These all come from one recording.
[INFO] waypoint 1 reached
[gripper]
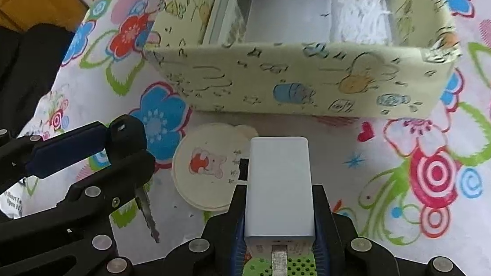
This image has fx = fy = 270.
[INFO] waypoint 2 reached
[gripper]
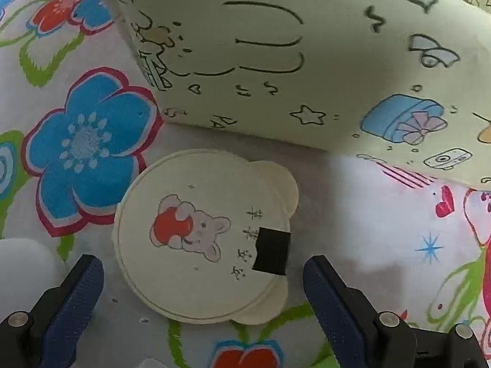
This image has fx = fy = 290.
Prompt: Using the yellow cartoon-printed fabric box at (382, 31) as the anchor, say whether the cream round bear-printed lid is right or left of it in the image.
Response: left

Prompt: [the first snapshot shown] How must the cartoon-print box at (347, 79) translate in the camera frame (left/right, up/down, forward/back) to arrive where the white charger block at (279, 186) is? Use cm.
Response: 4.1 cm left, then 5.0 cm down, then 5.5 cm back

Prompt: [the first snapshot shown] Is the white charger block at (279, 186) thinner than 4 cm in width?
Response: yep

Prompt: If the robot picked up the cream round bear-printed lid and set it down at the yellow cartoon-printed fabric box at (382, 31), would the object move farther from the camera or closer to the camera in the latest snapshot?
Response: closer

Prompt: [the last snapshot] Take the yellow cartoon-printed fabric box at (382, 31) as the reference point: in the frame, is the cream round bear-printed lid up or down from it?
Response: down

